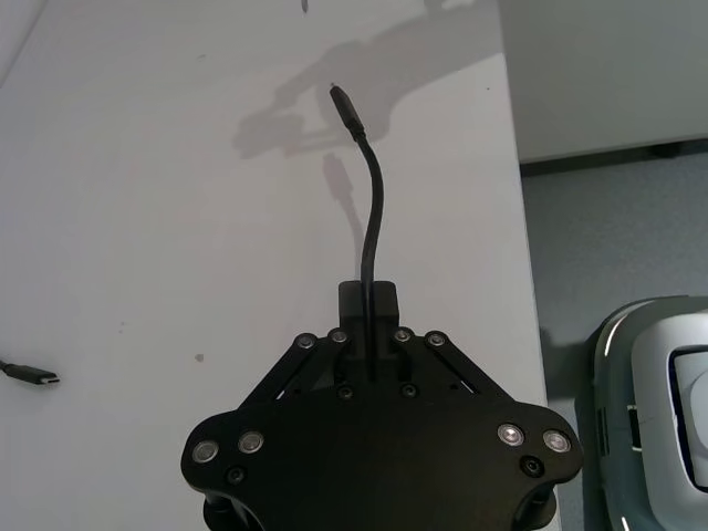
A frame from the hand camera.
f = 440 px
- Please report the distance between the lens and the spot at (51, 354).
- Approximately 0.245 metres.
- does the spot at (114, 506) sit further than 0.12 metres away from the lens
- yes
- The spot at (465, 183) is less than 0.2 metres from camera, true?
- no
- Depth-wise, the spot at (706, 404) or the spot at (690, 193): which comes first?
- The nearer one is the spot at (706, 404).
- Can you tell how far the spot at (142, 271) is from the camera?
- 0.271 metres.
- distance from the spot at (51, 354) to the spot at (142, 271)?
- Around 0.067 metres, point to point.
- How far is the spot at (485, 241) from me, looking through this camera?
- About 0.247 metres.
